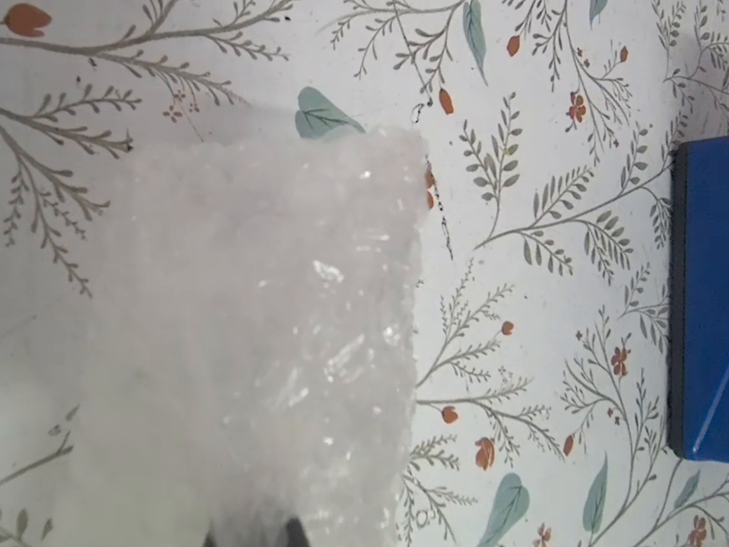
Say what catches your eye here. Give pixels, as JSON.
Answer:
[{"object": "crinkly bubble wrap", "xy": [271, 335]}]

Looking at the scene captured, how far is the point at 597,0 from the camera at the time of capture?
0.883ft

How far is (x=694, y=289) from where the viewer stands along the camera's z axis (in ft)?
1.02

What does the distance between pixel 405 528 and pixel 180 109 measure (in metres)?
0.15

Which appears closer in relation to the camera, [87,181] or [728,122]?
[87,181]

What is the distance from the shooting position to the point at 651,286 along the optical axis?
0.29 m

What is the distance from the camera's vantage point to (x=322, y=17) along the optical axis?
0.18 m

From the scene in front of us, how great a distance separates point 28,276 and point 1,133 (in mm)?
35

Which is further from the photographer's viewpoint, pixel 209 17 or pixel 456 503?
pixel 456 503

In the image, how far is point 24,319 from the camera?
13.1cm

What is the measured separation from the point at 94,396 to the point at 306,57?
0.380 feet

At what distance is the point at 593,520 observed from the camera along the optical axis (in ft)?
0.86

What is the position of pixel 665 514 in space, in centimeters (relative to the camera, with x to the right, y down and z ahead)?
(13.3, 10.2, 29.3)

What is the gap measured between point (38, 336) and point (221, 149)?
7.0 centimetres

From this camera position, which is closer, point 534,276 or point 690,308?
point 534,276

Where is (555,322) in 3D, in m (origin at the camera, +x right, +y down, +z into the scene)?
(0.076, 0.018, 0.250)

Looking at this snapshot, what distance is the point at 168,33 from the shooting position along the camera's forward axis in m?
0.15

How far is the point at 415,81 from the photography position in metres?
0.20
